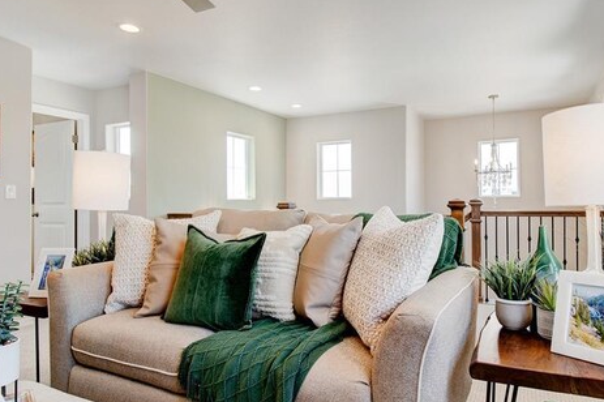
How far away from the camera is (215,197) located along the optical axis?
17.5 ft

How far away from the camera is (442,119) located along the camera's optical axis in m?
6.63

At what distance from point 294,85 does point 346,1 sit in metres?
2.09

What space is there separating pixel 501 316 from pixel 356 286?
0.55 meters

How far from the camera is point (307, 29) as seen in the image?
328cm

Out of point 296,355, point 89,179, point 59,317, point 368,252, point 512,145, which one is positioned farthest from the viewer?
point 512,145

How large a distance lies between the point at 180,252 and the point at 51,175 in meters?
3.79

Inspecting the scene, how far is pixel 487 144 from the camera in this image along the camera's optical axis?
20.8 ft

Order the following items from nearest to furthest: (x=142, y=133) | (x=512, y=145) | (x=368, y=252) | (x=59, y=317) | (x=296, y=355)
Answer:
(x=296, y=355)
(x=368, y=252)
(x=59, y=317)
(x=142, y=133)
(x=512, y=145)

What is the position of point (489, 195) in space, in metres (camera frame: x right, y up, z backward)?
(3.14, 0.10, -6.31)

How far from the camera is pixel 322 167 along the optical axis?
6581 mm

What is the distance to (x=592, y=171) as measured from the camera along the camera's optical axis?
1.15 metres

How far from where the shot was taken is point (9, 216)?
3866 millimetres

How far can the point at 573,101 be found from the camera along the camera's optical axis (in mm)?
5357

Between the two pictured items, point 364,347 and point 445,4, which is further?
point 445,4

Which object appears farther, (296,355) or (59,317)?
(59,317)

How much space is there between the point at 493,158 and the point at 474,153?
114 centimetres

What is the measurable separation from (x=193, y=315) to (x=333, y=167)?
4955 millimetres

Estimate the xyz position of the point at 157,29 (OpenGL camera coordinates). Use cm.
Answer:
(-118, 142, -340)

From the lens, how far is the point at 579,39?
3.28 metres

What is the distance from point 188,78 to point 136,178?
127cm

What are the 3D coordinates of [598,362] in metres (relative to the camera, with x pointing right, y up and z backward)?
(0.85, -0.46, -1.05)

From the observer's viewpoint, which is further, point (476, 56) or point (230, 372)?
point (476, 56)
